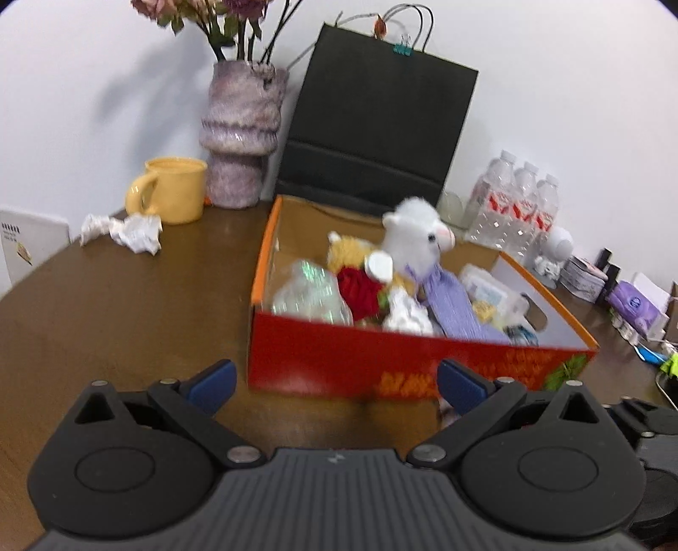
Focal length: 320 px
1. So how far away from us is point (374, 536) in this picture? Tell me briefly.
Somewhere near 3.8 cm.
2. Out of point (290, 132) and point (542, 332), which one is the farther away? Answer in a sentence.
Point (290, 132) is more distant.
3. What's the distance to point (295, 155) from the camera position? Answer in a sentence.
It's roughly 44.5 cm from the lens.
